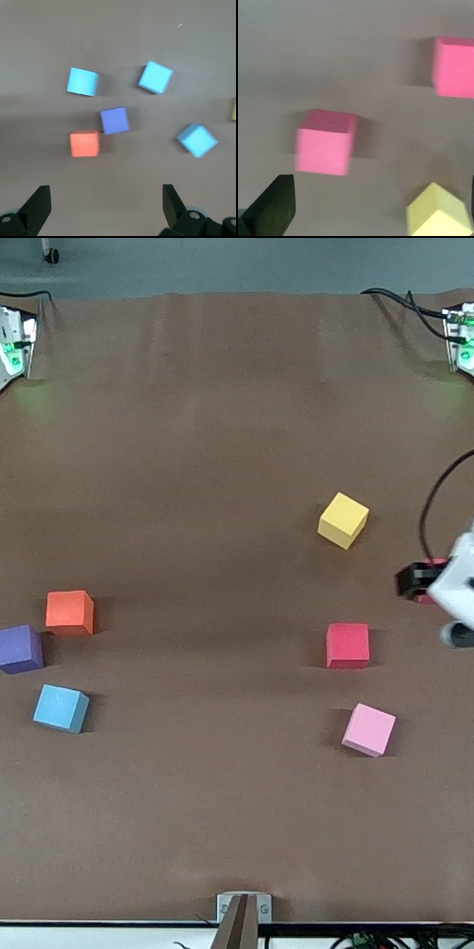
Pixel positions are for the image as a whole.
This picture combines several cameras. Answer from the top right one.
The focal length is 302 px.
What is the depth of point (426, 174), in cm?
44.5
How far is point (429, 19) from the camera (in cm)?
38.1
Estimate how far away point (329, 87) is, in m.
0.41
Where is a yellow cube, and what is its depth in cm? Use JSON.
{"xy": [440, 220], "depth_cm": 39.6}
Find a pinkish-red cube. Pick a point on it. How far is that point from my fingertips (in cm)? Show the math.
Where the fingertips would meet: pixel (383, 192), depth ≈ 16.4 cm
Pinkish-red cube: pixel (325, 141), depth ≈ 36.2 cm
Ahead = object depth - fingertip depth = 36.2 - 16.4 = 19.8 cm
Right of the fingertips ≈ -8.1 cm
Down from the fingertips ≈ 1.4 cm
Distance = sqrt(ahead^2 + right^2 + down^2) = sqrt(19.8^2 + (-8.1)^2 + 1.4^2) = 21.4 cm
